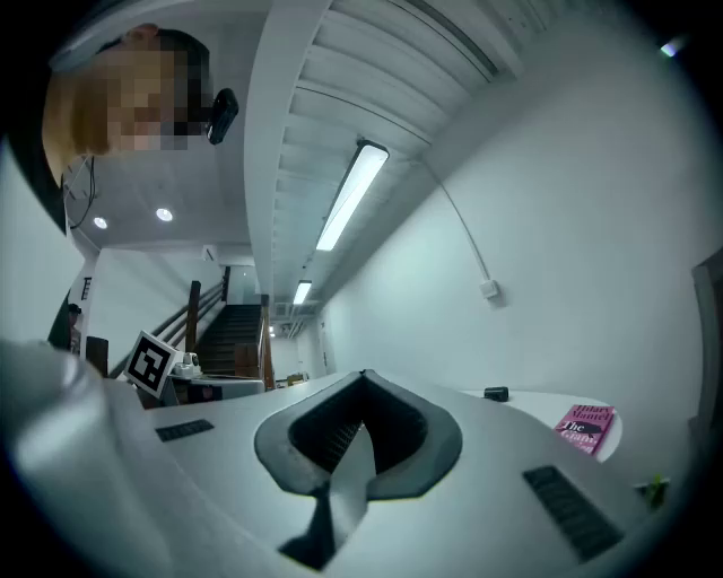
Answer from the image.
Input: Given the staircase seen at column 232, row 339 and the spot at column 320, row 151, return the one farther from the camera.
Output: The staircase seen at column 232, row 339 is further.
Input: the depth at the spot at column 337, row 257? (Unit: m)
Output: Somewhere near 2.74 meters.
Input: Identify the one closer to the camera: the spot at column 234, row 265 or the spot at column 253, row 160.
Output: The spot at column 253, row 160 sits closer.
